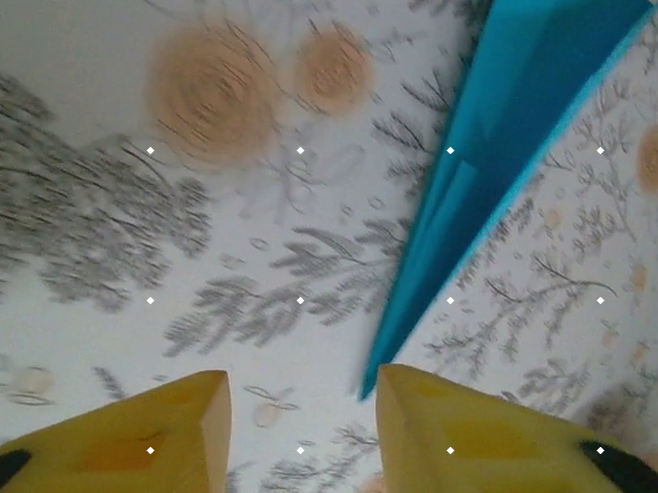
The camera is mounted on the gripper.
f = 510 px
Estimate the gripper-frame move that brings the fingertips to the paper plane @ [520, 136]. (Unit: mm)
right: 89, up: 9 and forward: 126
